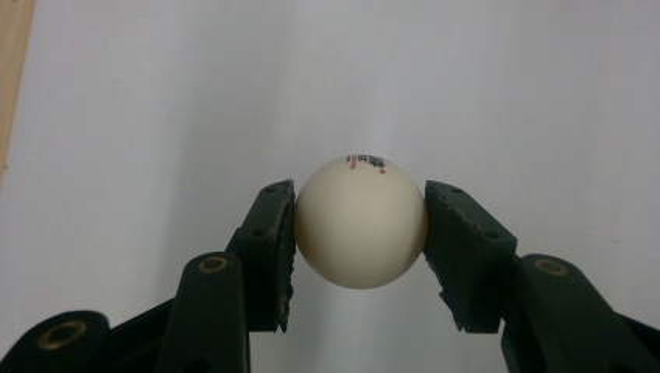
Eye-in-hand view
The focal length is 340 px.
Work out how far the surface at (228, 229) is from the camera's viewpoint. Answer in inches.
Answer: The camera is 8.0 in from the surface at (228, 229).
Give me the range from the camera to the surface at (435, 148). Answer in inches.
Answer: Looks like 7.6 in.
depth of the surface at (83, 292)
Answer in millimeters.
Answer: The depth is 213 mm.
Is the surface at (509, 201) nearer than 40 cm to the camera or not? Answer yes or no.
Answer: yes
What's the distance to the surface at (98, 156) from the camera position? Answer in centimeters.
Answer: I'd say 21.8 cm.
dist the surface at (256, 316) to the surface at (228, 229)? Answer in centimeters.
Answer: I get 13.9 cm.
